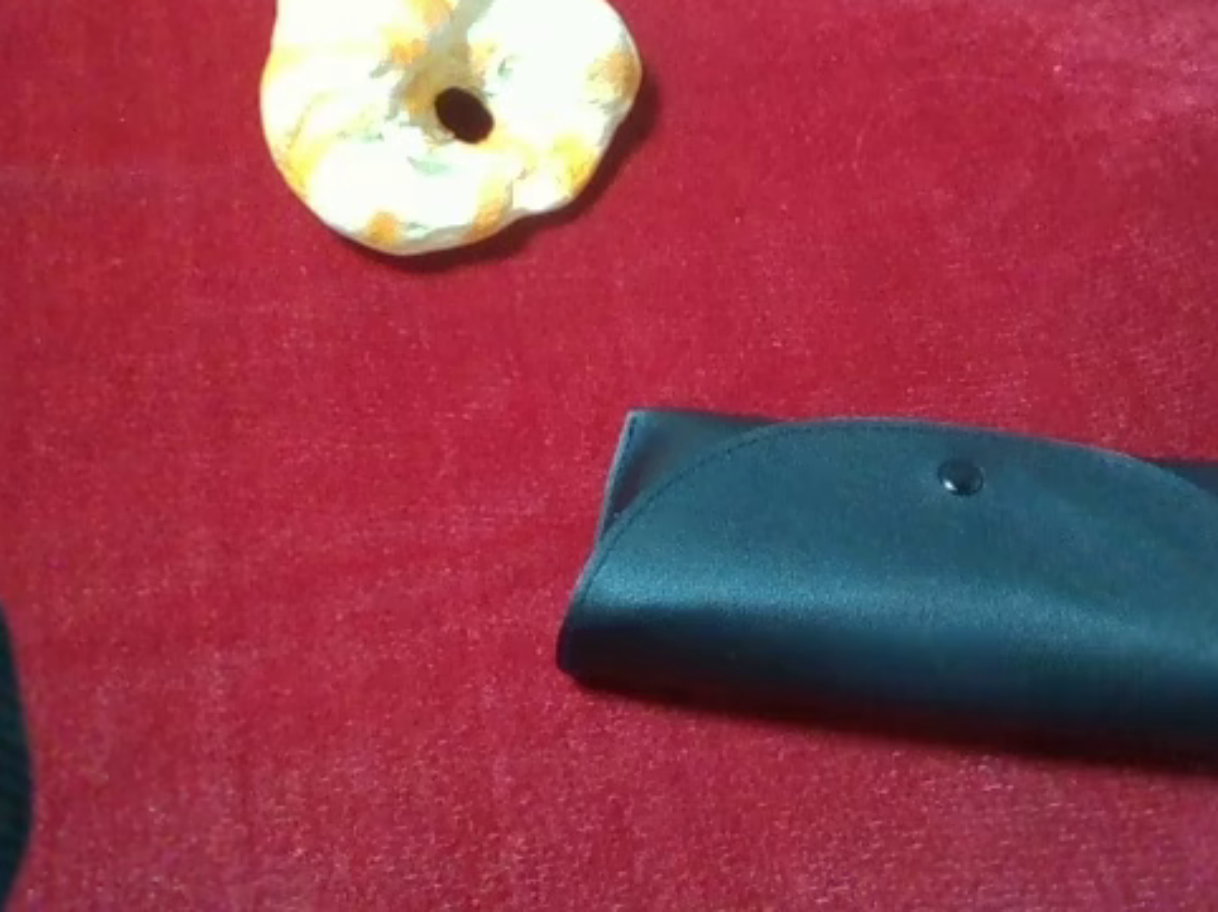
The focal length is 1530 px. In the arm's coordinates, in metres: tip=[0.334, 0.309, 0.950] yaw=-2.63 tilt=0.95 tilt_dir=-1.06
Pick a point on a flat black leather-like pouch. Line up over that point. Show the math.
Flat black leather-like pouch: pixel (936, 572)
Going straight down, the gripper lands: below the image
Gap right in the image ≈ 0.068 m
Gap up in the image ≈ 0.087 m
Image right, in the arm's axes = (cos(yaw), sin(yaw)) = (cos(-2.63), sin(-2.63)) = (-0.872, -0.490)
Image up, in the arm's axes = (-sin(yaw), cos(yaw)) = (0.490, -0.872)
Move = gap right * image right + gap up * image up = 0.068 * (-0.872, -0.490) + 0.087 * (0.490, -0.872) = (-0.017, -0.109) m
New position = tip + move = (0.334, 0.309) + (-0.017, -0.109) = (0.317, 0.200) m
Distance to move = sqrt((-0.017)^2 + (-0.109)^2) = 0.110 m
Already lined up (within 0.02 m)? 0.110 >= 0.02, so no
